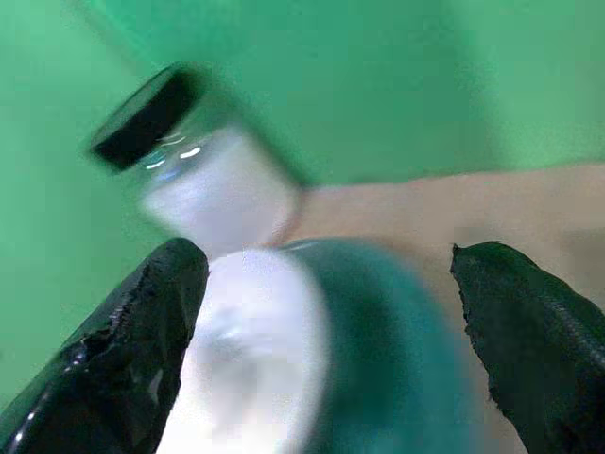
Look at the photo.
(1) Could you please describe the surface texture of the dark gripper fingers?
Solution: Wrinkled and shiny
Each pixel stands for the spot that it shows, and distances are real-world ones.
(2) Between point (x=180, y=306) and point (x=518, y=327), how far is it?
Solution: Roughly 7.0 centimetres.
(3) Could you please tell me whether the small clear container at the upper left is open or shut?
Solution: The small container is shut, with its lid on.
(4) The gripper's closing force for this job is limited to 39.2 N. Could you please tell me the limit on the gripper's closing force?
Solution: The gripper's closing force is limited to 39.2 N.
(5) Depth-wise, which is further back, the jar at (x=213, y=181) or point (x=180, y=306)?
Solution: The jar at (x=213, y=181).
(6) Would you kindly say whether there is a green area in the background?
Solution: Yes, much of the background is green.
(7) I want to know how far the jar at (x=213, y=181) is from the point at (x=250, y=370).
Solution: Roughly 14.5 centimetres.
